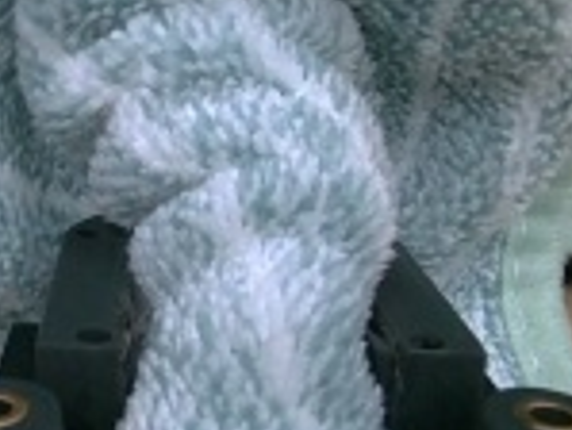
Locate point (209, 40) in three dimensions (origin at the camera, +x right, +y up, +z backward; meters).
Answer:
(-0.008, 0.018, -0.087)

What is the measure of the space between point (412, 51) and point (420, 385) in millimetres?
42

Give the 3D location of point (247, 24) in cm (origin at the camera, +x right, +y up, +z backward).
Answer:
(-0.4, 2.0, -8.8)

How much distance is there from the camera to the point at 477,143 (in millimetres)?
111

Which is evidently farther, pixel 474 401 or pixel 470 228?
pixel 470 228

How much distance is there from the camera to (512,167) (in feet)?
0.371

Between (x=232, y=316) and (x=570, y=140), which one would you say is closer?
(x=232, y=316)

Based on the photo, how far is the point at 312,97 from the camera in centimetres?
8.7

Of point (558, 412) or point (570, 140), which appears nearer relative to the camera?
point (558, 412)

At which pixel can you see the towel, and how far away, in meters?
(190,47), 0.087 meters

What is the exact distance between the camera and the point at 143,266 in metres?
0.085

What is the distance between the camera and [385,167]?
0.094 meters

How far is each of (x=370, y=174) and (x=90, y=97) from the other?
3.0 cm

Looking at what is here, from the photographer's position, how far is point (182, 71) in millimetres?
87

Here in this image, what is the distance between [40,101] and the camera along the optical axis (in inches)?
3.53

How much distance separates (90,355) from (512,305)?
2.85 inches

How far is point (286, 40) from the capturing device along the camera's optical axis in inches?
3.57

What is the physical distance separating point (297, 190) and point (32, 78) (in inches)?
1.27
